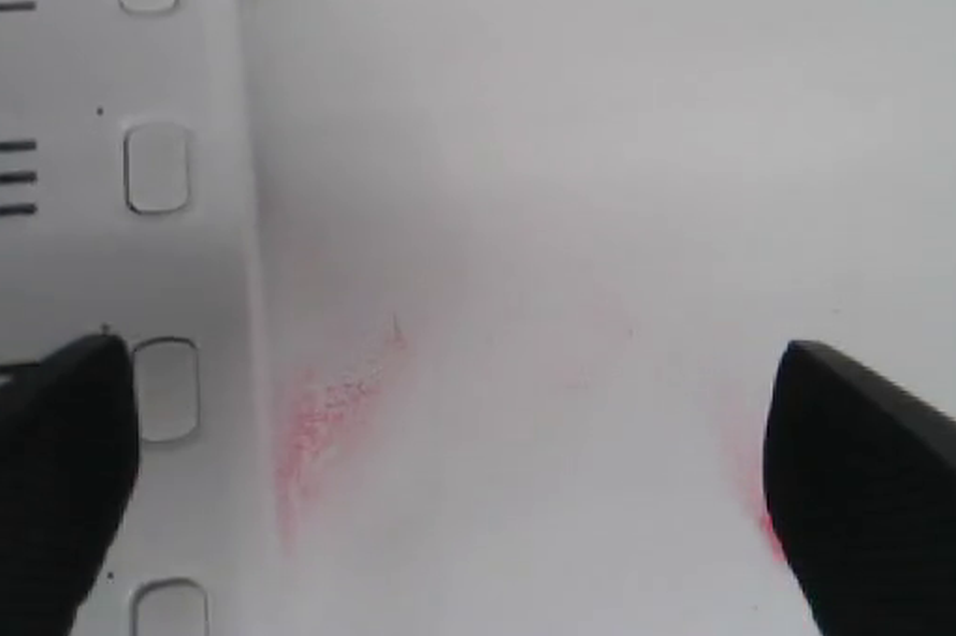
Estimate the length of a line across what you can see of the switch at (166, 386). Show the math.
Physical size ≈ 1.8 cm
Edges: (164, 339), (169, 440)
Apparent size = sqrt((169 - 164)^2 + (440 - 339)^2) = 101 px
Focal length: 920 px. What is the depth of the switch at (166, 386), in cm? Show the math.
Depth = focal length * physical size / apparent size = 920 * 1.8 / 101 = 16.4 cm
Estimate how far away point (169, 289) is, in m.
0.170
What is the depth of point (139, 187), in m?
0.174
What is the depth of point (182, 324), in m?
0.170
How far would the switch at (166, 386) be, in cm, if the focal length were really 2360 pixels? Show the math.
Depth = focal length * physical size / apparent size = 2360 * 1.8 / 101 = 42.1 cm
